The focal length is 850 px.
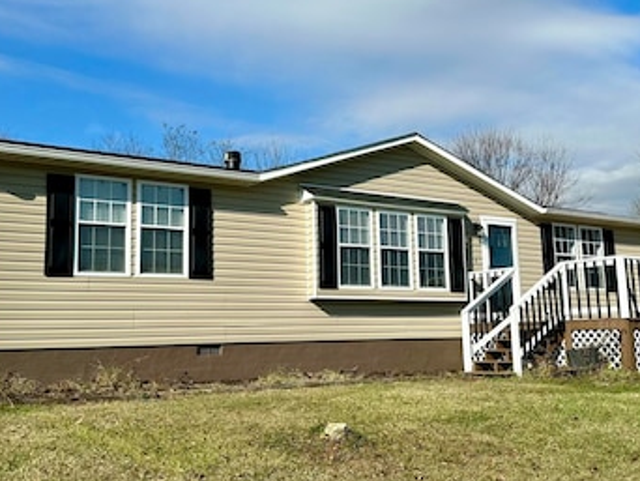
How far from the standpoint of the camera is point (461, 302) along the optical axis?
1620 centimetres

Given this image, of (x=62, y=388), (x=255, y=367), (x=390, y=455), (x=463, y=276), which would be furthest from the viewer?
(x=463, y=276)

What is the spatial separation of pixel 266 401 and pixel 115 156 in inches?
176

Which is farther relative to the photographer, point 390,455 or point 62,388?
point 62,388

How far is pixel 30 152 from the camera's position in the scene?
454 inches

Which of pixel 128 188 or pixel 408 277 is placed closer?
pixel 128 188

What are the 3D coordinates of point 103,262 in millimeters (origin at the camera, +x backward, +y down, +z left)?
(-12394, 317, 3083)

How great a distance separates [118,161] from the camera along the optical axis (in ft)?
40.4

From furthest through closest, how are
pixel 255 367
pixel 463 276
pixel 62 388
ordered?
pixel 463 276, pixel 255 367, pixel 62 388

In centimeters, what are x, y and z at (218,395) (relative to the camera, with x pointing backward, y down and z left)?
(-1109, 199, 130)

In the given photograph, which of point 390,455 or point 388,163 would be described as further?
point 388,163

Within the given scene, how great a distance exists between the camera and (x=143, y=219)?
1277cm

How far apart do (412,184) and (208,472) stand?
408 inches

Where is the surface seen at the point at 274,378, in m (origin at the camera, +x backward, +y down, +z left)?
(-13.40, 2.16, 0.70)

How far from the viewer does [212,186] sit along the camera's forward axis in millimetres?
13529

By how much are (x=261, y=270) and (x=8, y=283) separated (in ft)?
13.2

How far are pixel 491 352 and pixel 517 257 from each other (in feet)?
10.8

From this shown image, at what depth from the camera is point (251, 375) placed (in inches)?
541

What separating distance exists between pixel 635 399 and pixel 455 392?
2.21 m

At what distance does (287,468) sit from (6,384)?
6024mm

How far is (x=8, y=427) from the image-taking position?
27.7 feet

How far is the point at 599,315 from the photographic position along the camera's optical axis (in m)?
13.9

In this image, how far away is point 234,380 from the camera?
1350cm
